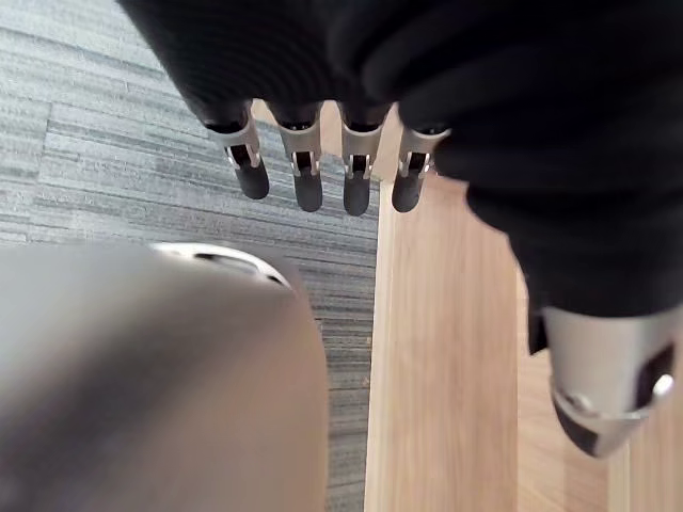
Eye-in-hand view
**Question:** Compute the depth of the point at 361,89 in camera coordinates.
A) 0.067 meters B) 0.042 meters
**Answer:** A

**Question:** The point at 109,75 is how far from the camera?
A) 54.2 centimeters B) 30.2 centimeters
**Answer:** A

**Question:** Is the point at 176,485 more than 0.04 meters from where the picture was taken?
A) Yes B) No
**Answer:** A

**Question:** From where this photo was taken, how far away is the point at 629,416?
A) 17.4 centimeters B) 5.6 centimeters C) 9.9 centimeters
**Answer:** B

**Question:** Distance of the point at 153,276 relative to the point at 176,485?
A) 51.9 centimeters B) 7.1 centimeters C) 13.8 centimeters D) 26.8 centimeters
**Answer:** B

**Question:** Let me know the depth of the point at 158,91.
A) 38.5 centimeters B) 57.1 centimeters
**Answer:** B

